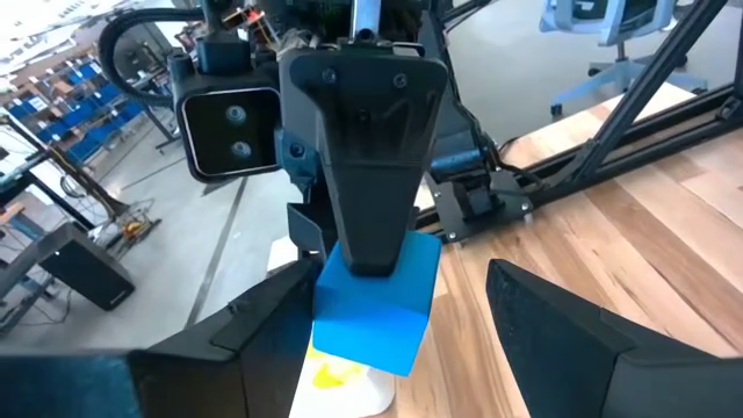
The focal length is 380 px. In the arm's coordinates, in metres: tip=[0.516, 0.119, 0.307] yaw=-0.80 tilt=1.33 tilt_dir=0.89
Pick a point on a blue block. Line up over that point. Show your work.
Blue block: at (374, 304)
Spot straight below the gripper: (409, 279)
Offset right in the image ~ -0.011 m
Offset up in the image ~ -0.007 m
Image right, in the arm's axes = (cos(yaw), sin(yaw)) = (cos(-0.80), sin(-0.80)) = (0.697, -0.717)
Image up, in the arm's axes = (-sin(yaw), cos(yaw)) = (0.717, 0.697)
Move = offset right * image right + offset up * image up = -0.011 * (0.697, -0.717) + (-0.007) * (0.717, 0.697) = (-0.013, 0.003) m
New position = tip + move = (0.516, 0.119) + (-0.013, 0.003) = (0.503, 0.122) m
Distance to move = sqrt((-0.013)**2 + 0.003**2) = 0.013 m
Lined up before moving (within 0.02 m)? 0.013 < 0.02, so yes
